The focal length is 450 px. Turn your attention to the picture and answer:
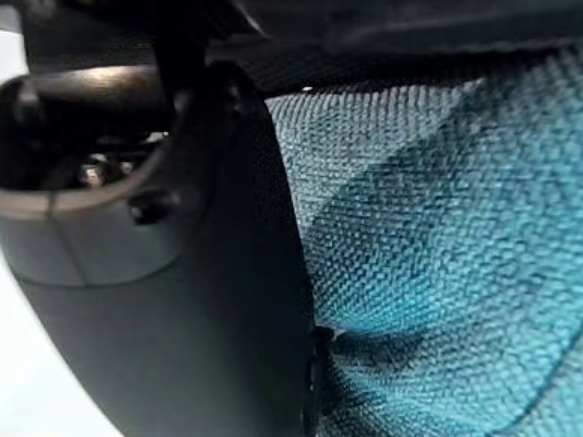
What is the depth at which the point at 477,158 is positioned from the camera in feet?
0.194

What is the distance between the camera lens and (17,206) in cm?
5.7

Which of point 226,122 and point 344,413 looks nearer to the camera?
point 226,122

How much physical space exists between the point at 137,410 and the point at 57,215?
3.5 centimetres

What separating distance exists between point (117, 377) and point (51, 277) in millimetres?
19

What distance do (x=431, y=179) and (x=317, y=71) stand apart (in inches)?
1.00

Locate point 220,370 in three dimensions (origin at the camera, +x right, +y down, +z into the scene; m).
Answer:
(-0.010, 0.022, 0.070)

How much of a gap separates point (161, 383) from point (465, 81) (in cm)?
6.2

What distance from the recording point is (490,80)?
0.059m

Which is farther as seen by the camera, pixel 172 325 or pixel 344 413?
pixel 344 413

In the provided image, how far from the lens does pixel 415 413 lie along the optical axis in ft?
0.246

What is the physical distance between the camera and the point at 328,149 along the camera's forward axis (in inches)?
3.11

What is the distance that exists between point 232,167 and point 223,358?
28 millimetres

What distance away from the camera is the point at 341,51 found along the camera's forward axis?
0.060 metres

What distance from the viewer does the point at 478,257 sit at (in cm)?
5.9

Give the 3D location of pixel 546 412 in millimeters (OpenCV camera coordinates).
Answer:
(34, 26, 56)

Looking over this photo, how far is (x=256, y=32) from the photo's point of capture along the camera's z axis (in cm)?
6.3

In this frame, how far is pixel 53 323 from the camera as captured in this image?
66 millimetres

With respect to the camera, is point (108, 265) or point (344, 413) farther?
point (344, 413)

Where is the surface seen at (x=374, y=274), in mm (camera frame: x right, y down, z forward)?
(13, 9, 71)
